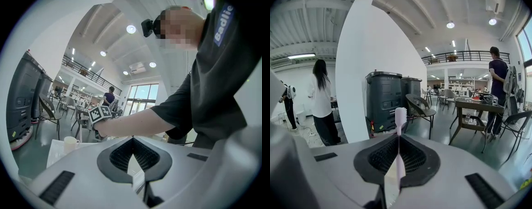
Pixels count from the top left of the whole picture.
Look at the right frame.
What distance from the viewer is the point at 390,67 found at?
5.482ft

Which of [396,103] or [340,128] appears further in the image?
[340,128]

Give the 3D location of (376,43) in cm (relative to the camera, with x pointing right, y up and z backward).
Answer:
(-59.9, 146.6, -126.4)

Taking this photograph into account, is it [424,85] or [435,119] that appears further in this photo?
[424,85]

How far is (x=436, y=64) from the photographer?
15.035 feet

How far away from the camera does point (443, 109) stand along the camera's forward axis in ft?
7.77

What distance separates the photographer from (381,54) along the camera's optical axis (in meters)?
1.43

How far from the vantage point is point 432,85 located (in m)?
7.27

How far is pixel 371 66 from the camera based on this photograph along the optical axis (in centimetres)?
131.6

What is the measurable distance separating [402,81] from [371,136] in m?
1.30

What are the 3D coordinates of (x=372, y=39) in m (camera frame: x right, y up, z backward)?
(-0.667, 1.532, -1.187)

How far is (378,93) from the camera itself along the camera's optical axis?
94.9 centimetres

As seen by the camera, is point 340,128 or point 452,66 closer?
point 340,128

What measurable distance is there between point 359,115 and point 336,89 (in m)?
0.33

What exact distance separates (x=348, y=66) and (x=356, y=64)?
0.08 meters

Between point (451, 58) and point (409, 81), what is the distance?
5362 mm

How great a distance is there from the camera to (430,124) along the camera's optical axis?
978 mm
